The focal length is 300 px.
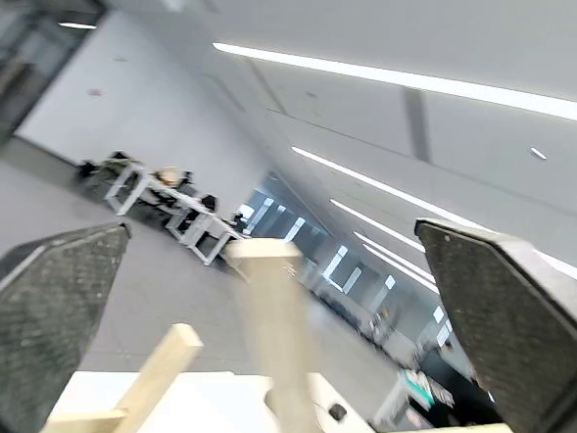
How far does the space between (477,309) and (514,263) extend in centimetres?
1.5

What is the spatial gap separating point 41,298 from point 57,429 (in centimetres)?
27.1

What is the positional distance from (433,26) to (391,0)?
0.300m

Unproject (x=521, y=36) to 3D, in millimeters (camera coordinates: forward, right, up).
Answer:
(1557, 1232, 948)

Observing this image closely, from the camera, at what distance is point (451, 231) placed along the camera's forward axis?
0.259 ft

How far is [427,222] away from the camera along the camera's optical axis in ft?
0.293

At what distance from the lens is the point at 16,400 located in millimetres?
62

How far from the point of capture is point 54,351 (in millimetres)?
70

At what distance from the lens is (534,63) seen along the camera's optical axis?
1.621 m

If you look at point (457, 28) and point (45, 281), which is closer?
point (45, 281)

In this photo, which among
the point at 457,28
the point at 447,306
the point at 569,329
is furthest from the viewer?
the point at 457,28

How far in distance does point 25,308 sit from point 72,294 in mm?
12

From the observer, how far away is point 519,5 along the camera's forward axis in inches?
56.77

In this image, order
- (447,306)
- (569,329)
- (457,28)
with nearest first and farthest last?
(569,329) < (447,306) < (457,28)

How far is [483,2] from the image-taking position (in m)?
1.529

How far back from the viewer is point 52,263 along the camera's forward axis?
0.069 m

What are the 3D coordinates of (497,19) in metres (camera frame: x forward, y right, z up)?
(1.559, 1.101, 1.040)

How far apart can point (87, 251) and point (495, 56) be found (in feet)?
7.416

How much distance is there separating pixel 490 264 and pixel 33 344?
0.104m

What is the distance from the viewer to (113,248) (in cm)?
9.0

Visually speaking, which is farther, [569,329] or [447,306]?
[447,306]

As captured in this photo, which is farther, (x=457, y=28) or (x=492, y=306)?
(x=457, y=28)

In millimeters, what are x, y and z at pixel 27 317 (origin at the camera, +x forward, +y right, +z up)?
(64, -56, -22)
